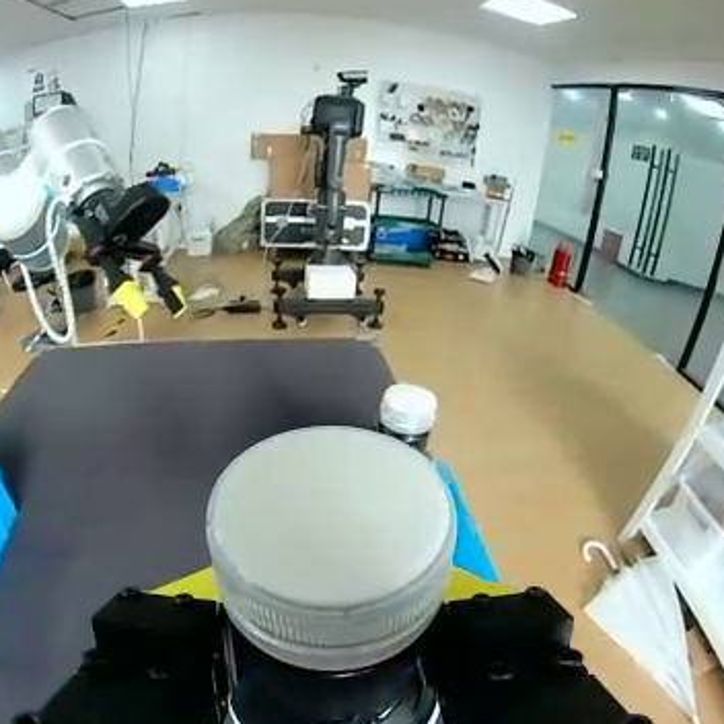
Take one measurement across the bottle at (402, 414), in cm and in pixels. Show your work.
Real size ≈ 4.0 cm
Edges: (381, 409), (435, 423)
Size in pixels = √((435 − 381)² + (423 − 409)²) = 56 px
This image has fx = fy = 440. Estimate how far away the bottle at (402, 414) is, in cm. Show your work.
Distance from the camera = focal length × real size ÷ size in pixels = 440 × 4.0 ÷ 56 = 31.4 cm
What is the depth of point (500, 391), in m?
2.23
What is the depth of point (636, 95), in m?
2.56
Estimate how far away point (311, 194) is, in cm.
339.0
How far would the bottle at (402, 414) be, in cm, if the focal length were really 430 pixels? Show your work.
Distance from the camera = focal length × real size ÷ size in pixels = 430 × 4.0 ÷ 56 = 30.7 cm
